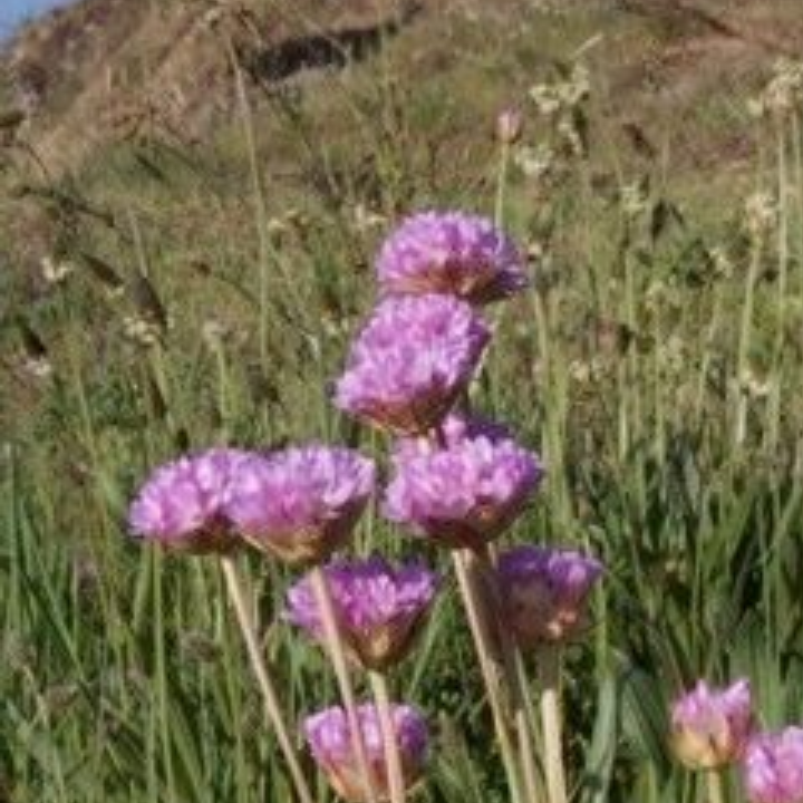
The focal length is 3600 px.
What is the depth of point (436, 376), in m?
0.530
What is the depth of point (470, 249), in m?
0.588
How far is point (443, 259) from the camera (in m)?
0.586
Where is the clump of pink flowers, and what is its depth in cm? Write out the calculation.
Location: (463, 490)
Opposite edges: (386, 506), (540, 473)
Span in the image = √((540 − 386)² + (506 − 473)²) = 157 px
Physical span ≈ 2.2 cm
Depth = focal length × physical span ÷ span in the image = 3600 × 2.2 ÷ 157 = 50.4 cm
